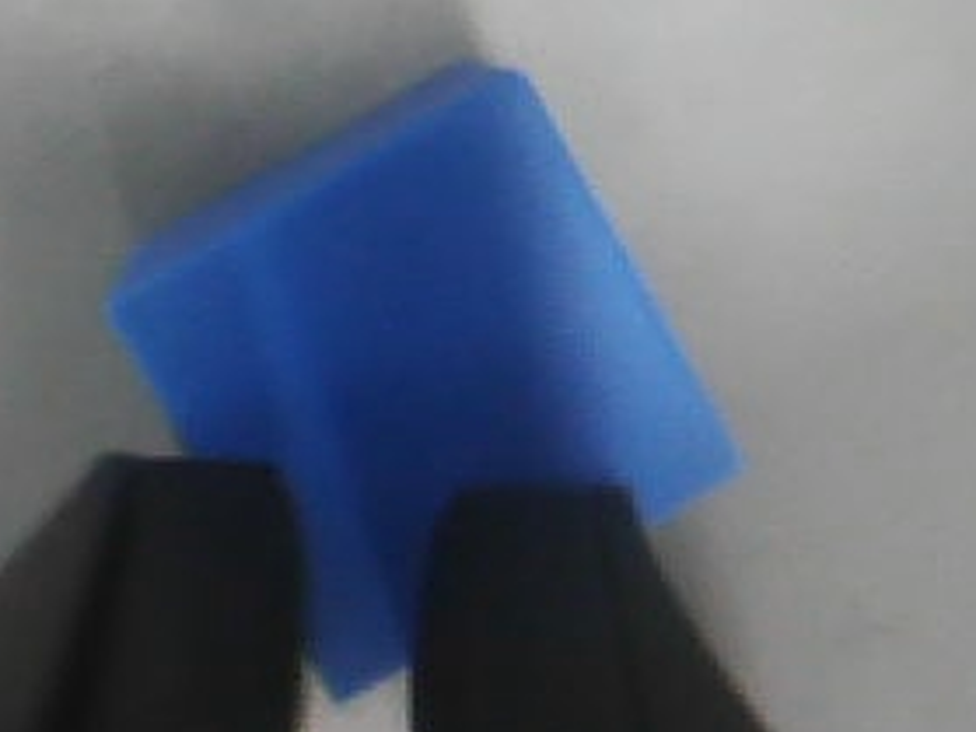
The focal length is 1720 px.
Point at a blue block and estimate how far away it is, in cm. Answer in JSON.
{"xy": [414, 316], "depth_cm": 11.8}
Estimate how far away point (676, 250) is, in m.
0.168
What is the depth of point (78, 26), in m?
0.160
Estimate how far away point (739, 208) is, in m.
0.168
